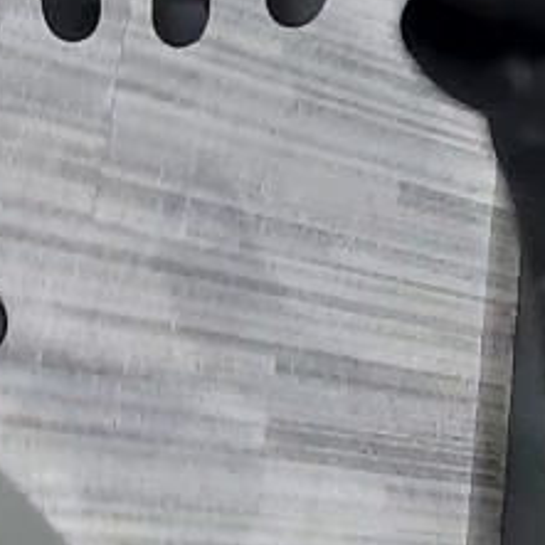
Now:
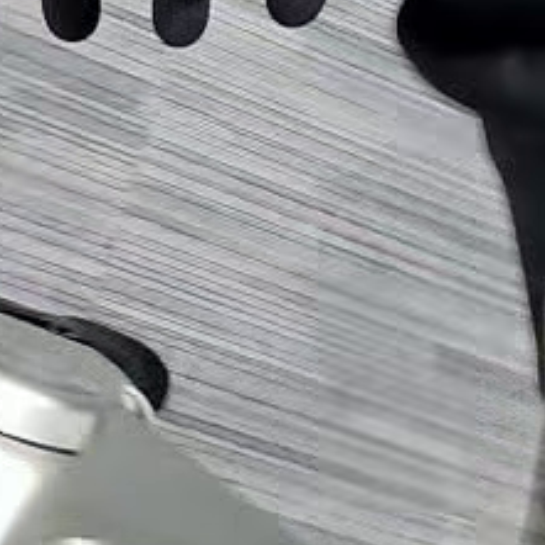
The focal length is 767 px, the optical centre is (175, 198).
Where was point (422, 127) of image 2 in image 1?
[333, 22]
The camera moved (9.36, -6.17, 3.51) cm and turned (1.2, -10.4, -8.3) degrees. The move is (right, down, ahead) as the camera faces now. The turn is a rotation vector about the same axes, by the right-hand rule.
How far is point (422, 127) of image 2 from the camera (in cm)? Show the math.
Match in image 1: (333, 22)
Lens distortion: small
Without the rotation = (333, 22) rotated by (-1.2, 10.4, 8.3) degrees = (509, 65)
Shift in x = 509 - 422 = 87 px
Pixels from centre = 509 - 175 = 334 px
Depth = (focal length · move right - pixels from centre · move ahead) / shift = (767 · 9.36 - 334 · 3.51) / 87 = (7179.12 - 1172.34) / 87 = 6006.78 / 87 = 69.0 cm
